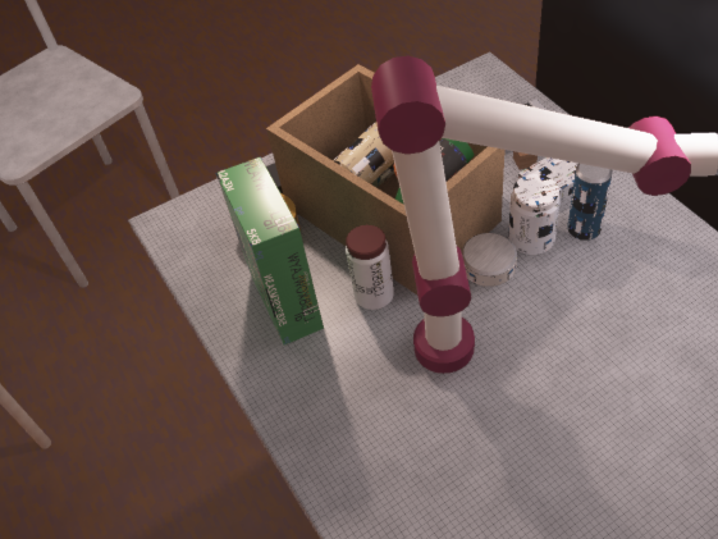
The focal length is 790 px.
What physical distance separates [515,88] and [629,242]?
0.418m

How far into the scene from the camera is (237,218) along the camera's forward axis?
40.50 inches

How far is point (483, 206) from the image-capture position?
3.915ft

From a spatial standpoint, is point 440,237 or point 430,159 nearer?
point 430,159

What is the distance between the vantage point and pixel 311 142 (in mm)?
1283

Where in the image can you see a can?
(489,259)

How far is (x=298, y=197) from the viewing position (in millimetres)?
1283

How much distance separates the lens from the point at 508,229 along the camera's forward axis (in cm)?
122.6

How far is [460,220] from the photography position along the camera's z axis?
3.807 feet

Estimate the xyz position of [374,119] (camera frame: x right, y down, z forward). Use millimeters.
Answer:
(26, -252, 1332)

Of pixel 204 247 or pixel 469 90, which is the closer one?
pixel 204 247

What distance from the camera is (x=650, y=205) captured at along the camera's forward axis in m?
1.257

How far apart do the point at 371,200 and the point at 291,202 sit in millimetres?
210

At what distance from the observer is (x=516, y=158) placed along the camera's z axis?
1338 millimetres

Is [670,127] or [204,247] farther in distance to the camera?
[204,247]

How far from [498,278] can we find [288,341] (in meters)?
0.323

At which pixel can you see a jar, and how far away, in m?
(370, 266), 1.101 m

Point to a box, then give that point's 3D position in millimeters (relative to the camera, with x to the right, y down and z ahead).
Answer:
(271, 249), at (-109, -26, 1009)

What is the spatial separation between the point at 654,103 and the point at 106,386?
158.3 cm

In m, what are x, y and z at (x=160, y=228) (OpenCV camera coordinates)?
(-0.327, -0.068, 1.339)
